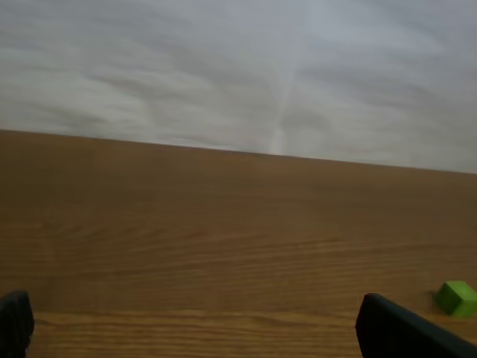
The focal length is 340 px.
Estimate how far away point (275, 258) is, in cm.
39.9
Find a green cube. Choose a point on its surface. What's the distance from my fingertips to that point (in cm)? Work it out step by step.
Where the fingertips would meet: pixel (192, 314), depth ≈ 9.7 cm
Green cube: pixel (459, 298), depth ≈ 35.3 cm
Ahead = object depth - fingertip depth = 35.3 - 9.7 = 25.6 cm
Right of the fingertips ≈ 28.2 cm
Down from the fingertips ≈ 7.9 cm
Distance = √(ahead² + right² + down²) = √(25.6² + 28.2² + 7.9²) = 38.9 cm
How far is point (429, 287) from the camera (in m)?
0.396
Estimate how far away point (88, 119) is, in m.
0.604
